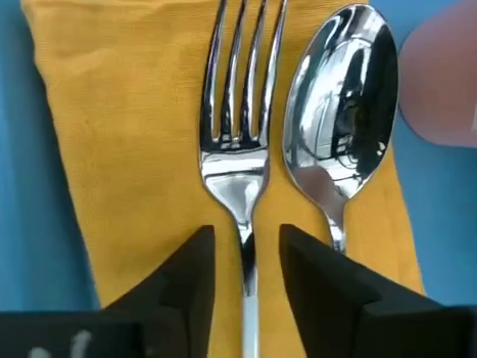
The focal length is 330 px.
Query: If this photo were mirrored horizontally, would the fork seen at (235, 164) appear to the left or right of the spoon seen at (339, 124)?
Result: right
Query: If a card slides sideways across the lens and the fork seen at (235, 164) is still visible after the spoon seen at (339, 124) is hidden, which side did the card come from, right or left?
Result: right
